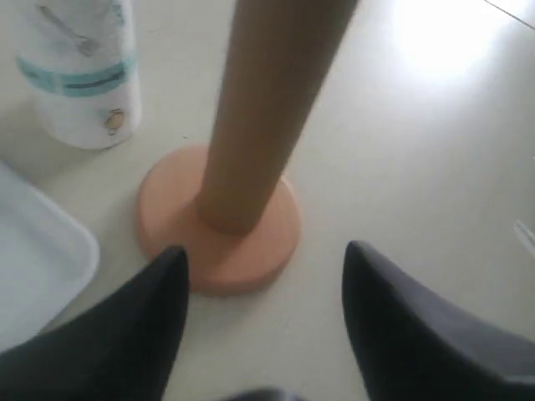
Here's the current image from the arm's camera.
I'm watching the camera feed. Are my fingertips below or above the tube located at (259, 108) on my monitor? below
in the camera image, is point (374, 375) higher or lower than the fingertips lower
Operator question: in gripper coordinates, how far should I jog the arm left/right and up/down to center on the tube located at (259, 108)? 5 mm to the left, then 36 mm up
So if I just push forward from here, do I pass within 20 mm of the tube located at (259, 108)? nope
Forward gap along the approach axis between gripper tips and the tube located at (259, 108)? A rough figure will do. 96 mm
